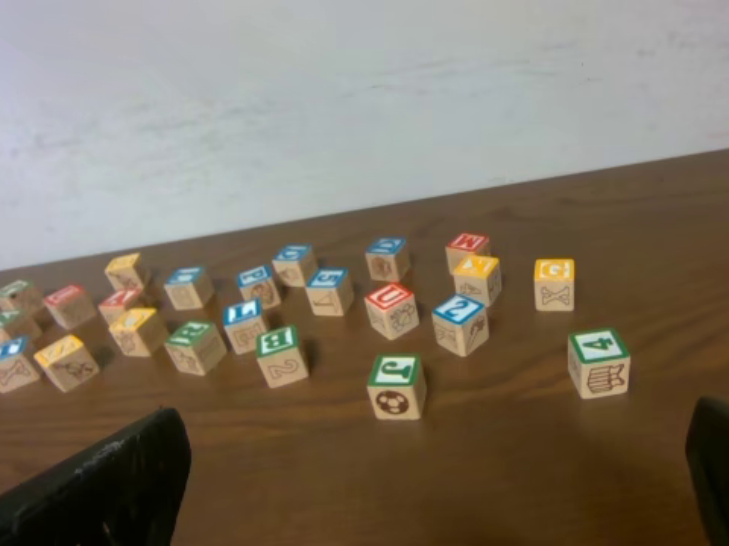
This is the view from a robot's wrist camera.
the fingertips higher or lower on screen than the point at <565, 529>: higher
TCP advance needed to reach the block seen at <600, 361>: 7.0 inches
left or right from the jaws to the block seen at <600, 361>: right
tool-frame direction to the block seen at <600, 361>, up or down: down
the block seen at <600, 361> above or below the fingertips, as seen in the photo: above
